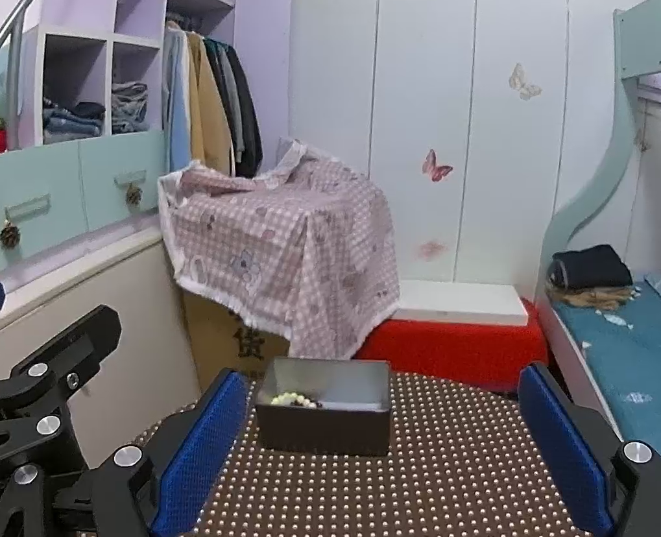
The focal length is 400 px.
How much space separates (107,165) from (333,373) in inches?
34.39

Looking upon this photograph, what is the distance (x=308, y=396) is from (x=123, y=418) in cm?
72.3

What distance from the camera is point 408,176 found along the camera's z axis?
1622 mm

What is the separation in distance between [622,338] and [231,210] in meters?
1.298

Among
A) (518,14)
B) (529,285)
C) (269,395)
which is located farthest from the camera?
(529,285)

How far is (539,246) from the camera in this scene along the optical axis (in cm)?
157.5

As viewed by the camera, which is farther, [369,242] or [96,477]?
[369,242]

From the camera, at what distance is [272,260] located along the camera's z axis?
997mm

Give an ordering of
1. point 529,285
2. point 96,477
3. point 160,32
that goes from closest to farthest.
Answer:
point 96,477, point 160,32, point 529,285

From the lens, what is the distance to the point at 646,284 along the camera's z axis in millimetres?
1434

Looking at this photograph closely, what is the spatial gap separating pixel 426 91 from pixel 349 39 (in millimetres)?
394

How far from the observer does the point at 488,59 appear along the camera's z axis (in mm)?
1378

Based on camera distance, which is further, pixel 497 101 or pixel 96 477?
pixel 497 101

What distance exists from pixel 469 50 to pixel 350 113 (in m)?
0.567

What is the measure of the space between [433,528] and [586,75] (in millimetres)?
1723

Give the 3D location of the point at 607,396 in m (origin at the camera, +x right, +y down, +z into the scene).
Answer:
(0.735, 0.350, 0.852)

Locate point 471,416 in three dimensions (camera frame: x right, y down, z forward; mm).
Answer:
(173, 186, 454)

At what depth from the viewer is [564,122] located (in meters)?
1.377

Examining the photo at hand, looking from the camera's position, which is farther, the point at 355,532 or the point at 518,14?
the point at 518,14

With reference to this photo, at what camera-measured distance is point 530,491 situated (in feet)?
1.078

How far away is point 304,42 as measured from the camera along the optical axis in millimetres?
1528

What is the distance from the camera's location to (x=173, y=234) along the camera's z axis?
108.6 centimetres

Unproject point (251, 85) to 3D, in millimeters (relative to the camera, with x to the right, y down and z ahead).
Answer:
(-351, -769, 1556)
